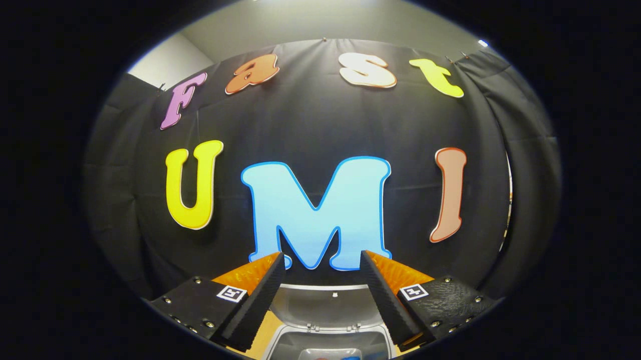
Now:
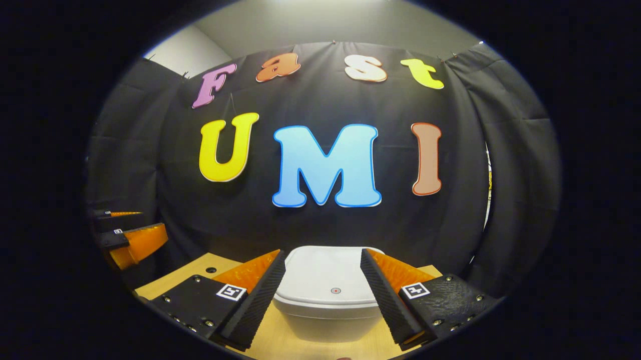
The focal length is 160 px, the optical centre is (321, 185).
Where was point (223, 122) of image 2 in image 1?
[186, 152]
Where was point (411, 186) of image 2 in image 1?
[429, 234]
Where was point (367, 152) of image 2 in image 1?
[376, 199]
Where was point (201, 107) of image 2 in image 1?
[168, 128]
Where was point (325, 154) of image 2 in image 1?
[314, 206]
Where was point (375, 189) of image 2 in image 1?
[384, 248]
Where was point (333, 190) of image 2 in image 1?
[328, 253]
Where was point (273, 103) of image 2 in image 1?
[243, 124]
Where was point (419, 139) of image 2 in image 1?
[444, 171]
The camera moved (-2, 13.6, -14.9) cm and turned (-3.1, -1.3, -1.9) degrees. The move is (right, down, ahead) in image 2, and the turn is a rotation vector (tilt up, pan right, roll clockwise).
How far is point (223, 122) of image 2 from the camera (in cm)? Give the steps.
In image 1: (186, 152)
Lens distortion: too large to triangulate
Depth by eye ≈ 52.2 cm
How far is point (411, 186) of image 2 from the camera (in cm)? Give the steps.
In image 1: (429, 234)
Lens distortion: too large to triangulate
Depth by eye ≈ 48.4 cm
